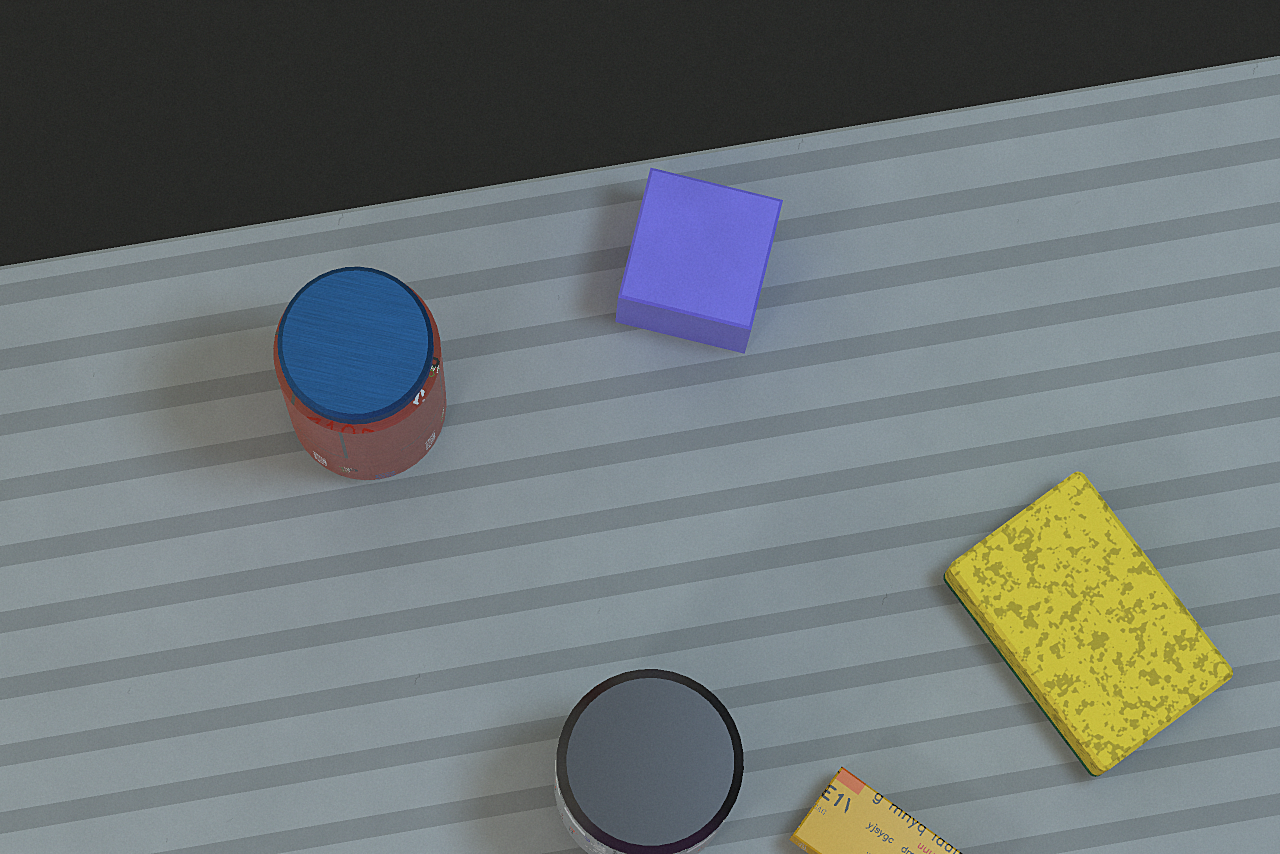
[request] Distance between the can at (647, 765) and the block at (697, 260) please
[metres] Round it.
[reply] ~0.2 m.
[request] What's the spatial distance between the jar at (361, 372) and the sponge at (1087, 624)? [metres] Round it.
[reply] ~0.3 m.
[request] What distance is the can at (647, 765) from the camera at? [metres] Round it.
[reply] ~1.7 m.
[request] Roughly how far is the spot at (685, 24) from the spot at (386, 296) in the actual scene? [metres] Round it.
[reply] ~1.0 m.
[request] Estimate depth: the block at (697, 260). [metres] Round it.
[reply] ~1.8 m.
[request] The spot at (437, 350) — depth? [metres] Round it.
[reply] ~1.7 m.
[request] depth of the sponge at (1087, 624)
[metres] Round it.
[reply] ~1.8 m.
